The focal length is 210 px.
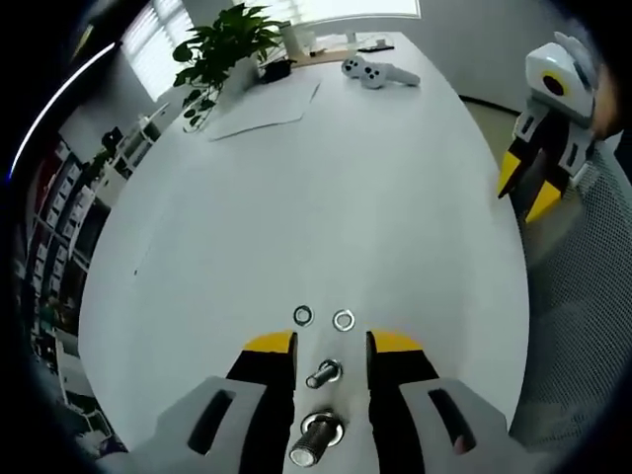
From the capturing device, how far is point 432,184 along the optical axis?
21.7cm

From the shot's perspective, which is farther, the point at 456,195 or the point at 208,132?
the point at 208,132

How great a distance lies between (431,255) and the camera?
0.18 metres

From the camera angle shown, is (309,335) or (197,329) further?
(197,329)

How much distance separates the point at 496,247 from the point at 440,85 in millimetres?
418

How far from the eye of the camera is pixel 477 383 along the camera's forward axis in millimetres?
116

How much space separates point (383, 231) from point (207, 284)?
0.21 meters

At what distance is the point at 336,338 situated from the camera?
6.63 inches

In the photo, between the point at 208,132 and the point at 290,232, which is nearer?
the point at 290,232

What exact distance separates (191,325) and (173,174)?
39.5cm

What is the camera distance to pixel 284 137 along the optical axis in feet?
1.06

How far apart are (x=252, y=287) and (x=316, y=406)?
0.14 metres

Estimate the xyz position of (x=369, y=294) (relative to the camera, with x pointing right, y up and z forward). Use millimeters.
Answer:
(38, -49, 180)

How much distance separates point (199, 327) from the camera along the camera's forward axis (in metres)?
0.20

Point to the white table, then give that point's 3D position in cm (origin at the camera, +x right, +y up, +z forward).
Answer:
[326,187], at (-0.2, 6.5, 24.8)

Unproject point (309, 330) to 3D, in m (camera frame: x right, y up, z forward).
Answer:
(-0.016, -0.081, 0.176)

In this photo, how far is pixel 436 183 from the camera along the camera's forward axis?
0.709ft

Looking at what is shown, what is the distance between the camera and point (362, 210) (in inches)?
8.69
